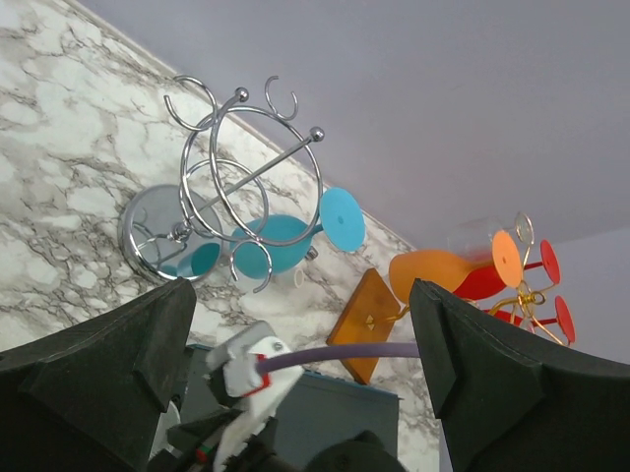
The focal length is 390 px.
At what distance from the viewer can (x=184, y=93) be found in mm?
621

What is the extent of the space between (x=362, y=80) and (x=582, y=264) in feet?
2.15

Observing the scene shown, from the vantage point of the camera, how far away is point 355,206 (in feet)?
1.51

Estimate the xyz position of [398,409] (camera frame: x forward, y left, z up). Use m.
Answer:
(0.737, -0.153, -0.324)

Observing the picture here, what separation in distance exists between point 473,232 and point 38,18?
26.61 inches

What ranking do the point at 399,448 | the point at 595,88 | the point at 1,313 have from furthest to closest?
the point at 399,448 > the point at 595,88 > the point at 1,313

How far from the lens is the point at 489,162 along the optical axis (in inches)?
28.25

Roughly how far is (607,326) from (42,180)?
39.16 inches

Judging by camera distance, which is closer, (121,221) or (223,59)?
(121,221)

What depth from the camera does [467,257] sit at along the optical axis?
1.828ft

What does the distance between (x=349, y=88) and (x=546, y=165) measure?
395 millimetres

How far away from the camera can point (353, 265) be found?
0.82 meters

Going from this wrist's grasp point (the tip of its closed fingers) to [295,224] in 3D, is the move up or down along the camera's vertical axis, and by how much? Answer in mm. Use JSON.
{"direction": "up", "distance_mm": 39}

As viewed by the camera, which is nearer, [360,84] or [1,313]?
[1,313]

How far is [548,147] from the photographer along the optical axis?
664mm

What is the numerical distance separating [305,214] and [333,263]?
0.11 m

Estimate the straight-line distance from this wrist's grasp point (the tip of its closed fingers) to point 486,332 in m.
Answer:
0.07

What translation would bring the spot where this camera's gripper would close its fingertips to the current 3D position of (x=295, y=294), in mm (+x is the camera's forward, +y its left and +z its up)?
(535, 33, -76)

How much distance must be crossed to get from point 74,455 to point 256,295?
0.55 meters

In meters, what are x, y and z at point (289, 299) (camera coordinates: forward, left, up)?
(0.672, 0.049, -0.102)

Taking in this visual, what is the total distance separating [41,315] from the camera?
1.360ft

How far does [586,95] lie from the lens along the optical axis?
0.57 m

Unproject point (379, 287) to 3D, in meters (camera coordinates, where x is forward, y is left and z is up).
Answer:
(0.833, -0.132, -0.101)

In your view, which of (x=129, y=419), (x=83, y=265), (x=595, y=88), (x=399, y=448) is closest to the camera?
(x=129, y=419)

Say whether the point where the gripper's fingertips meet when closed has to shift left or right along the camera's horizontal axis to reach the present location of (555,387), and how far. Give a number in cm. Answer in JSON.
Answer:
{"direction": "right", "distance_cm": 4.5}

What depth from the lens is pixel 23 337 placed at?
399mm

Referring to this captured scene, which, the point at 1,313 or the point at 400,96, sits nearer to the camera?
the point at 1,313
